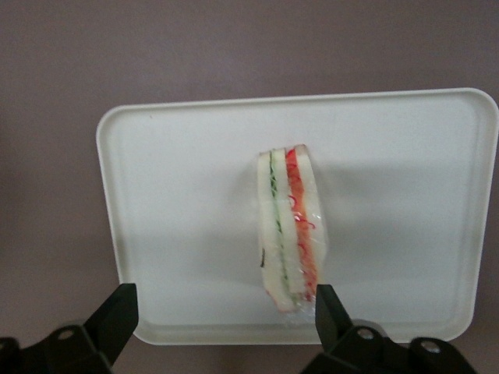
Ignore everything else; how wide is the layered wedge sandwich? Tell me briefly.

About 2.2 inches.

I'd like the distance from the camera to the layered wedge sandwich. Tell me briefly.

Roughly 10.2 inches.

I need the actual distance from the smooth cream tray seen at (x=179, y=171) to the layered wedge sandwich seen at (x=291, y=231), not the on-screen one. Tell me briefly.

Straight line: 5.1 inches.

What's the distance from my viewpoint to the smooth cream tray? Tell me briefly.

Estimated at 12.1 inches.

